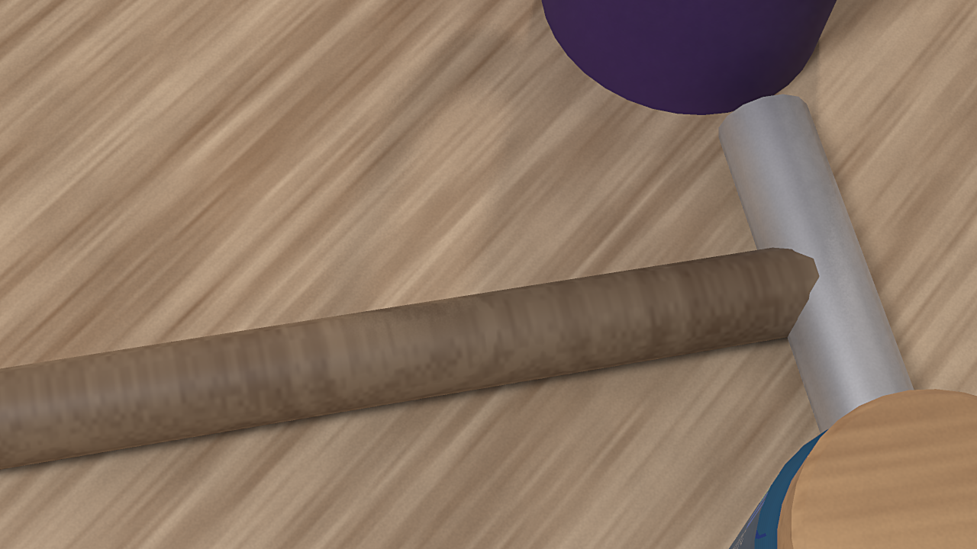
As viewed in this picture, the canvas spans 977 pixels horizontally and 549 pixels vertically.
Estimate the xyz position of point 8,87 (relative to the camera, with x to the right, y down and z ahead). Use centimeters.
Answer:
(-13.8, -5.4, 50.0)

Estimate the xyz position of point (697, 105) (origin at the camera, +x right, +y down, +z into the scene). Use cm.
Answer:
(6.2, -5.0, 51.7)

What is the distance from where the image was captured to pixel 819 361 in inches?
18.20

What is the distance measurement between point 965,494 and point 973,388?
6.01 inches

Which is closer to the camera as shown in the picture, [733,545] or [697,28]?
[733,545]

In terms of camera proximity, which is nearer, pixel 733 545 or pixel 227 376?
pixel 733 545

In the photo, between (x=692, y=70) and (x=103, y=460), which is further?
(x=692, y=70)

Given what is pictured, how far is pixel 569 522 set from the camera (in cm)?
45.5

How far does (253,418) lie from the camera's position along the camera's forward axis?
44.3 cm

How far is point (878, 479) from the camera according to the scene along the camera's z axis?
34.0 cm

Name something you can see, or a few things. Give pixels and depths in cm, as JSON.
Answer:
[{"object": "hammer", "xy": [508, 328], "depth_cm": 45.2}]

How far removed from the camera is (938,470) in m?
0.34

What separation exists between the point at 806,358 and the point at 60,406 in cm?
19.4

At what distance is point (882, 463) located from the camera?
342 millimetres

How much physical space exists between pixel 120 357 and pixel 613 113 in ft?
0.55

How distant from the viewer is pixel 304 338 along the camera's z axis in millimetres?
444

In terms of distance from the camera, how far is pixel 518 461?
46.1 centimetres

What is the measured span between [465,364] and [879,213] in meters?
0.14
